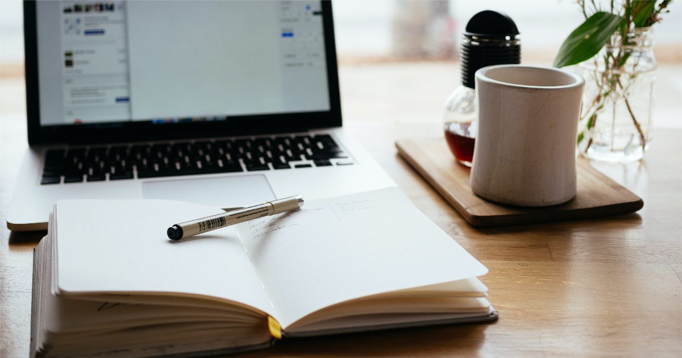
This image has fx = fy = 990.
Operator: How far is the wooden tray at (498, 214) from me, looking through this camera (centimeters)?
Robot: 79.3 centimeters, roughly.
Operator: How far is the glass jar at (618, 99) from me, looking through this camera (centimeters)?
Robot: 90.0 centimeters, roughly.
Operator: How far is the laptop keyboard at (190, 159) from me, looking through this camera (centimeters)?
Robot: 90.3 centimeters, roughly.
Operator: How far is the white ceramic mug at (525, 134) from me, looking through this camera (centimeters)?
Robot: 77.7 centimeters, roughly.
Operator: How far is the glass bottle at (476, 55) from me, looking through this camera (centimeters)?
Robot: 86.4 centimeters, roughly.
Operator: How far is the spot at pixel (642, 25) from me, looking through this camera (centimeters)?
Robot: 87.5 centimeters, roughly.
